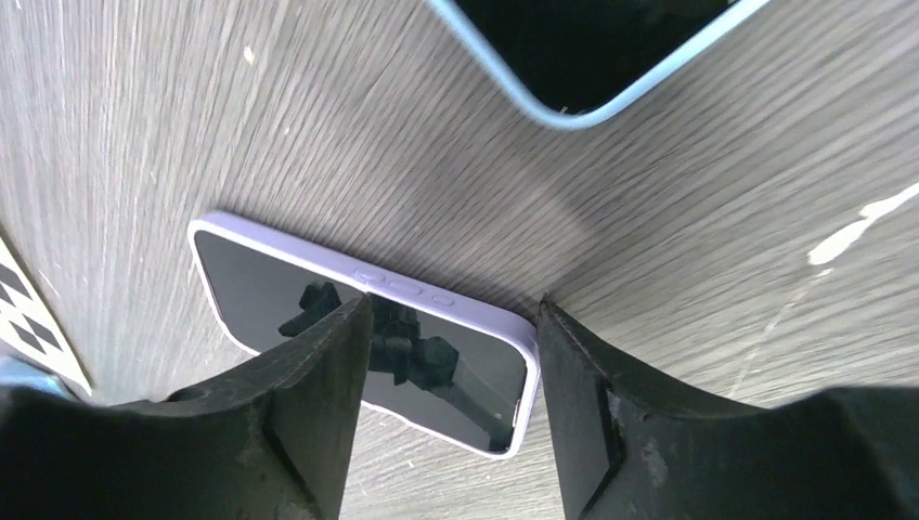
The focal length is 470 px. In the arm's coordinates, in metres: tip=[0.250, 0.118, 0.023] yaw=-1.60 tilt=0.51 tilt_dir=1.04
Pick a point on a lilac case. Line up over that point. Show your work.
Lilac case: at (480, 316)
Going straight down, the gripper lands at: (463, 299)
Offset right in the image ~ 0.007 m
Offset up in the image ~ -0.004 m
Image right, in the arm's axes = (cos(yaw), sin(yaw)) = (cos(-1.60), sin(-1.60)) = (-0.029, -1.000)
Image up, in the arm's axes = (-sin(yaw), cos(yaw)) = (1.000, -0.029)
Move = offset right * image right + offset up * image up = 0.007 * (-0.029, -1.000) + (-0.004) * (1.000, -0.029) = (-0.004, -0.007) m
Goal = tip + move = (0.250, 0.118) + (-0.004, -0.007) = (0.246, 0.111) m
Length of the move = sqrt((-0.004)**2 + (-0.007)**2) = 0.008 m
Lined up before the move (within 0.02 m)? 0.008 < 0.02, so yes
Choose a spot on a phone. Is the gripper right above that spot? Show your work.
Phone: at (454, 363)
Going straight down, the gripper lands at: (463, 299)
Offset right in the image ~ 0.000 m
Offset up in the image ~ -0.026 m
Image right, in the arm's axes = (cos(yaw), sin(yaw)) = (cos(-1.60), sin(-1.60)) = (-0.029, -1.000)
Image up, in the arm's axes = (-sin(yaw), cos(yaw)) = (1.000, -0.029)
Move = offset right * image right + offset up * image up = 0.000 * (-0.029, -1.000) + (-0.026) * (1.000, -0.029) = (-0.026, 0.001) m
Goal = tip + move = (0.250, 0.118) + (-0.026, 0.001) = (0.224, 0.119) m
Length of the move = sqrt((-0.026)**2 + 0.001**2) = 0.026 m
Lined up (within 0.02 m)? 0.026 >= 0.02, so no
